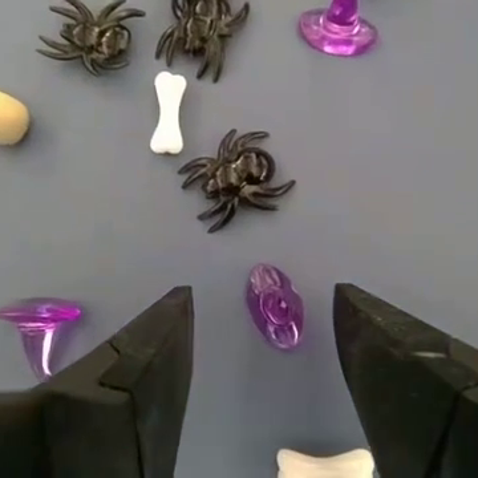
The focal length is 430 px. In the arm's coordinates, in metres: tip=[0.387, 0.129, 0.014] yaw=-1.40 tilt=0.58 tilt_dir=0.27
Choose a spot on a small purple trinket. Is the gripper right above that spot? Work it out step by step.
Small purple trinket: pixel (272, 299)
Spot straight below the gripper: (260, 313)
Gap right in the image ~ 0.004 m
Gap up in the image ~ 0.003 m
Image right, in the arm's axes = (cos(yaw), sin(yaw)) = (cos(-1.40), sin(-1.40)) = (0.170, -0.985)
Image up, in the arm's axes = (-sin(yaw), cos(yaw)) = (0.985, 0.170)
Move = gap right * image right + gap up * image up = 0.004 * (0.170, -0.985) + 0.003 * (0.985, 0.170) = (0.004, -0.003) m
Target = tip + move = (0.387, 0.129) + (0.004, -0.003) = (0.391, 0.126) m
Length of the move = sqrt(0.004**2 + (-0.003)**2) = 0.005 m
Lined up (within 0.02 m)? 0.005 < 0.02, so yes
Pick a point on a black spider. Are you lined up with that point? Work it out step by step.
Black spider: pixel (235, 174)
Spot straight below the gripper: (260, 313)
Gap right in the image ~ -0.006 m
Gap up in the image ~ 0.040 m
Image right, in the arm's axes = (cos(yaw), sin(yaw)) = (cos(-1.40), sin(-1.40)) = (0.170, -0.985)
Image up, in the arm's axes = (-sin(yaw), cos(yaw)) = (0.985, 0.170)
Move = gap right * image right + gap up * image up = -0.006 * (0.170, -0.985) + 0.040 * (0.985, 0.170) = (0.038, 0.013) m
Target = tip + move = (0.387, 0.129) + (0.038, 0.013) = (0.425, 0.142) m
Length of the move = sqrt(0.038**2 + 0.013**2) = 0.040 m
Lined up (within 0.02 m)? 0.040 >= 0.02, so no
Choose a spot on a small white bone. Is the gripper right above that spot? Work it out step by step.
Small white bone: pixel (170, 84)
Spot straight below the gripper: (260, 313)
Gap right in the image ~ -0.027 m
Gap up in the image ~ 0.069 m
Image right, in the arm's axes = (cos(yaw), sin(yaw)) = (cos(-1.40), sin(-1.40)) = (0.170, -0.985)
Image up, in the arm's axes = (-sin(yaw), cos(yaw)) = (0.985, 0.170)
Move = gap right * image right + gap up * image up = -0.027 * (0.170, -0.985) + 0.069 * (0.985, 0.170) = (0.063, 0.038) m
Target = tip + move = (0.387, 0.129) + (0.063, 0.038) = (0.450, 0.167) m
Length of the move = sqrt(0.063**2 + 0.038**2) = 0.074 m
Lined up (within 0.02 m)? 0.074 >= 0.02, so no
